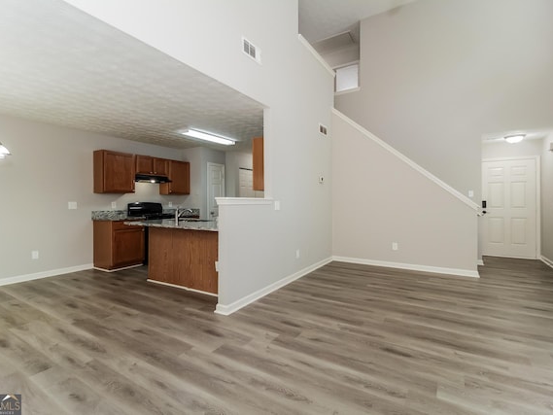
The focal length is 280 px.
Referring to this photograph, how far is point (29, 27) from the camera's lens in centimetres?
205

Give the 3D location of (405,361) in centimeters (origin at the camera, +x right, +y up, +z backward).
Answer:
(101, -120, -220)

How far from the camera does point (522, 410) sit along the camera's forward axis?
169cm

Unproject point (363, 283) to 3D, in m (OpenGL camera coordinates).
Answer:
(1.33, -1.16, -4.29)

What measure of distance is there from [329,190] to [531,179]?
4.35 meters

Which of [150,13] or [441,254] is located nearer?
[150,13]

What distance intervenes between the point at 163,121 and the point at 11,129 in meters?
2.27

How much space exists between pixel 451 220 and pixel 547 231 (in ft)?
8.52

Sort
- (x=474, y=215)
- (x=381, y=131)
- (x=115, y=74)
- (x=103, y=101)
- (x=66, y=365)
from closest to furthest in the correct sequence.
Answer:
(x=66, y=365), (x=115, y=74), (x=103, y=101), (x=474, y=215), (x=381, y=131)

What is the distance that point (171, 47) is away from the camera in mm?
2486

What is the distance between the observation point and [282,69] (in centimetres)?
416

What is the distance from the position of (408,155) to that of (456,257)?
2374 millimetres

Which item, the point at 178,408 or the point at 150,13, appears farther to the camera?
the point at 150,13

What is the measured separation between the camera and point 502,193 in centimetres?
637

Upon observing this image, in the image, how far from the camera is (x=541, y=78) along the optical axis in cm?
508

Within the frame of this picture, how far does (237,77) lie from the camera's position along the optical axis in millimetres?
3268

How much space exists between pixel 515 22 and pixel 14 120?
8.75 metres

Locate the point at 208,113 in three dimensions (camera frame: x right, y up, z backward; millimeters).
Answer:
(-1022, 1410, -4153)

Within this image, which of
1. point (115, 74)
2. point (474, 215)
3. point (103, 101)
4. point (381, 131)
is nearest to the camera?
point (115, 74)

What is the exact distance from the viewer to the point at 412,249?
5.16 m

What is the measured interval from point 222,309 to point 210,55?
2734 mm

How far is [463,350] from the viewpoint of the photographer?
93.1 inches
